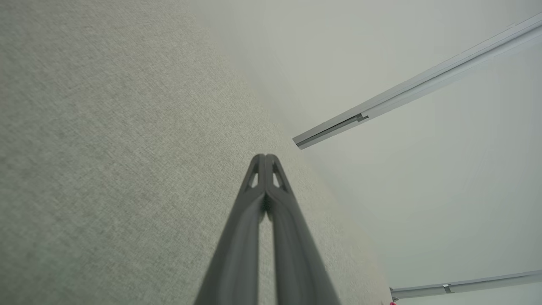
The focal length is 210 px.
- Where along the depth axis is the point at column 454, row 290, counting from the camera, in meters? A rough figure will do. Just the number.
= 0.97
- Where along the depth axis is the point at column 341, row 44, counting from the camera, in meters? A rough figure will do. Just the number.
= 0.59
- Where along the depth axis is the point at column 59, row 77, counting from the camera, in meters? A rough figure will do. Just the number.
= 0.14
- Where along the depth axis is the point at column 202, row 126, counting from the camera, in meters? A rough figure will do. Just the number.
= 0.23
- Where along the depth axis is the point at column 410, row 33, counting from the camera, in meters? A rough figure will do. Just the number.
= 0.54
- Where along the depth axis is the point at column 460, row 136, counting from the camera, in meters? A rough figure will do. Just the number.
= 0.65
